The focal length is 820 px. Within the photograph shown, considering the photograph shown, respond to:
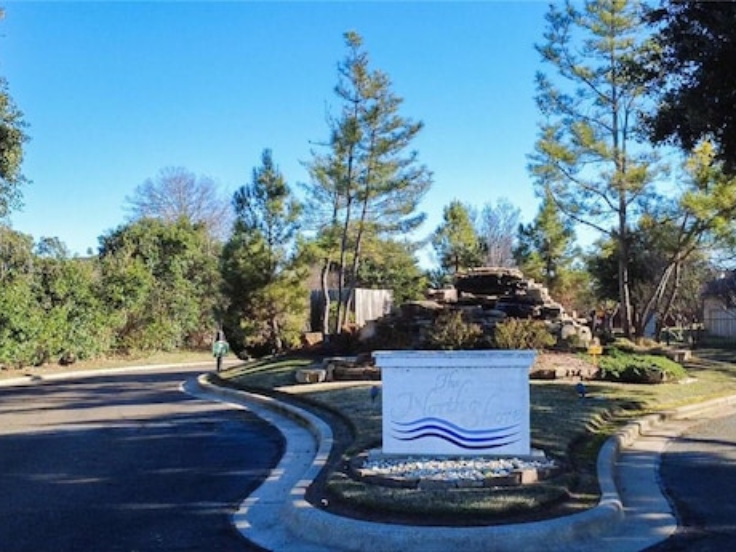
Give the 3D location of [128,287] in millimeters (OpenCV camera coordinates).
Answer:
(-9624, 451, 32822)

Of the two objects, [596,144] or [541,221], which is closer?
[596,144]

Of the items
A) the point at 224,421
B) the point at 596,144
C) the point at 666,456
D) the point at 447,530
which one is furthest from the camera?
the point at 596,144

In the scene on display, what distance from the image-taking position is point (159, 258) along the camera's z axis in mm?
38288

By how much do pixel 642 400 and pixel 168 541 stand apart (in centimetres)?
1081

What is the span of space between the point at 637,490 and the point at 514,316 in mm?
13254

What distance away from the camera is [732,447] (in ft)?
37.6

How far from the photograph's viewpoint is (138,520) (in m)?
7.08

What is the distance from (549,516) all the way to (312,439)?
5.62 m

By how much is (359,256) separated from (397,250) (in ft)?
11.3

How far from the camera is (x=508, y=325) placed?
19053 mm

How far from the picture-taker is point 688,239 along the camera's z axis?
2780 cm

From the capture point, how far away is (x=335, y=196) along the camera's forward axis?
30781 mm

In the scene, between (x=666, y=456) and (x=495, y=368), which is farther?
(x=666, y=456)

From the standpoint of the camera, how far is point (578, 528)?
21.6 ft

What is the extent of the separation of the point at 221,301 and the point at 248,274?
568 cm

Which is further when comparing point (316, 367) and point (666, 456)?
point (316, 367)

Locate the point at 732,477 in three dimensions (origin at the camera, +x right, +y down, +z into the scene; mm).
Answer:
(4086, 2264, 9268)

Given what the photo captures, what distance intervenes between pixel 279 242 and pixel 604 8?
14.4 m

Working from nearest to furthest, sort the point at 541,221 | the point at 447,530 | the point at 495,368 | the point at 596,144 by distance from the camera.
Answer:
the point at 447,530 → the point at 495,368 → the point at 596,144 → the point at 541,221

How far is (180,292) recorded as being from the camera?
37961 mm

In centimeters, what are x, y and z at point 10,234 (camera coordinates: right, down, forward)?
(-1273, -148, 2898)

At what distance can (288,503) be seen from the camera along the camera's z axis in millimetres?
7361
